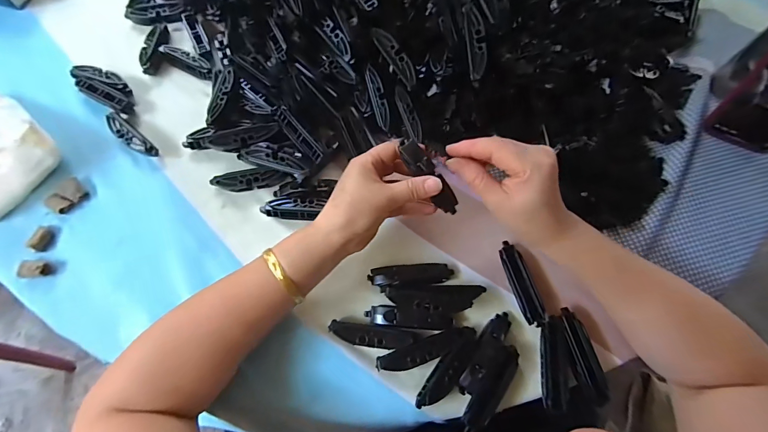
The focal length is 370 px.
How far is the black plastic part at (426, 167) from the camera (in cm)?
33.7
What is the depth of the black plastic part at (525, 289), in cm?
35.7
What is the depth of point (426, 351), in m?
0.329
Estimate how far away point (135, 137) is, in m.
0.399
